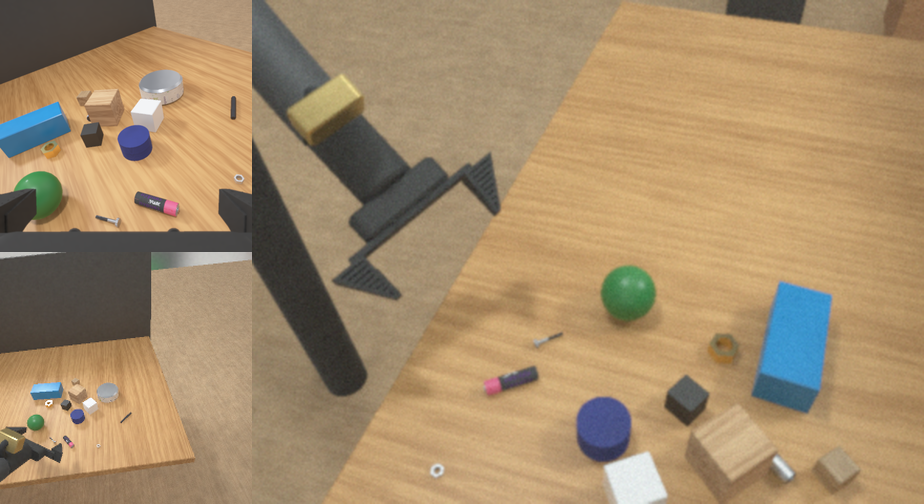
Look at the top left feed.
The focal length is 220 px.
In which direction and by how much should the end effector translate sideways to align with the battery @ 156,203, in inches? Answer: right 1.1 inches
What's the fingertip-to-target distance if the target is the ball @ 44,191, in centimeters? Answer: around 16.1 centimeters
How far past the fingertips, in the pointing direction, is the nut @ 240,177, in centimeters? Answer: around 13.0 centimeters
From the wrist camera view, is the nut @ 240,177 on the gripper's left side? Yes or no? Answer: no
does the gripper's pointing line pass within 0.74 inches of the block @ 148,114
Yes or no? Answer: no
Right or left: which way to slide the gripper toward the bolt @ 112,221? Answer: left
